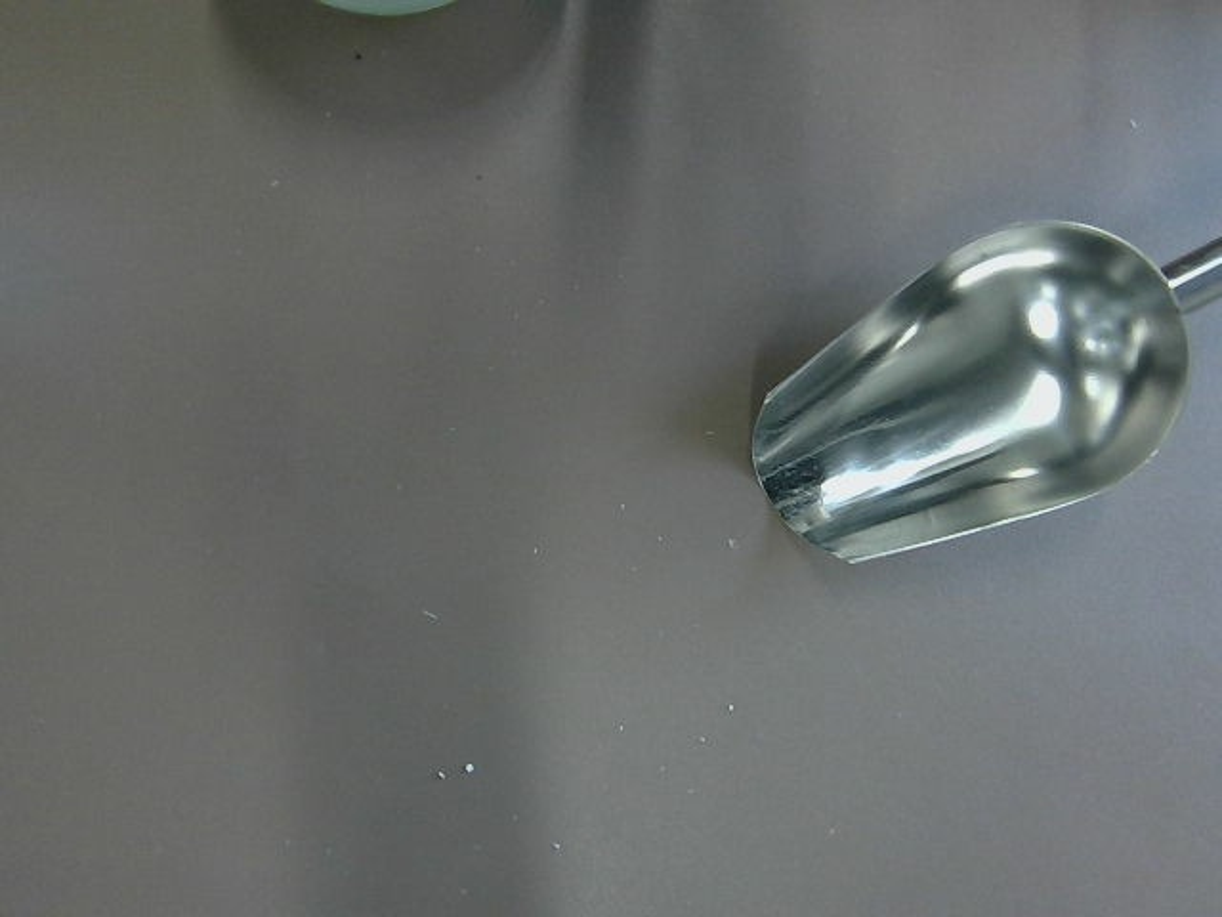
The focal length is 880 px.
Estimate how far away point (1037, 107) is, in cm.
34.1
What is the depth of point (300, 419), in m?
0.34
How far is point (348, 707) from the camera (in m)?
0.34
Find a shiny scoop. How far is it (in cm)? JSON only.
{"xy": [1016, 381], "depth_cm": 31.6}
